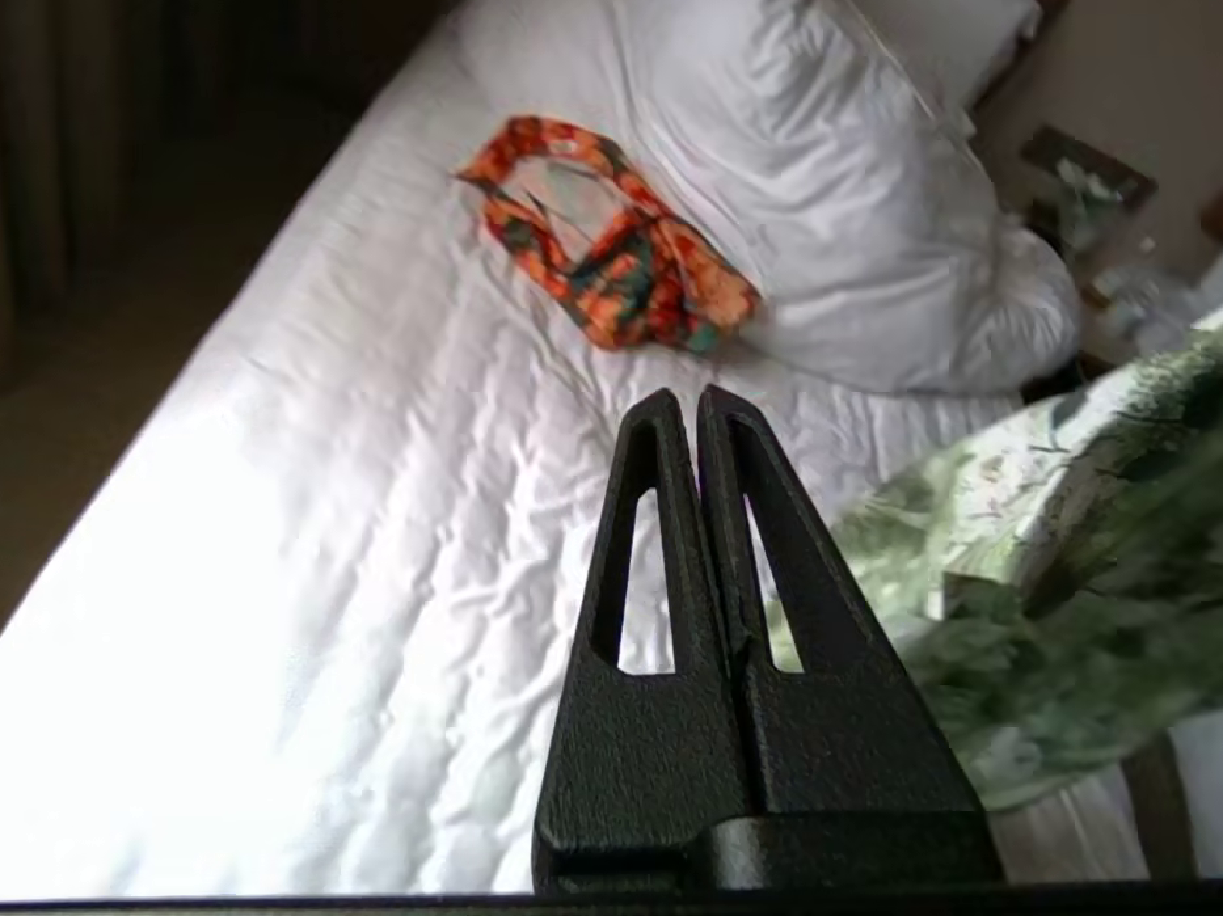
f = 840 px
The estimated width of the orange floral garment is 203 millimetres.
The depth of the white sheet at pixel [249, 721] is 667 millimetres.
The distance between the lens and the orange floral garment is 1101 millimetres.
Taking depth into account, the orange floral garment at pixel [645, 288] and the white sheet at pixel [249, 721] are 696 millimetres apart.
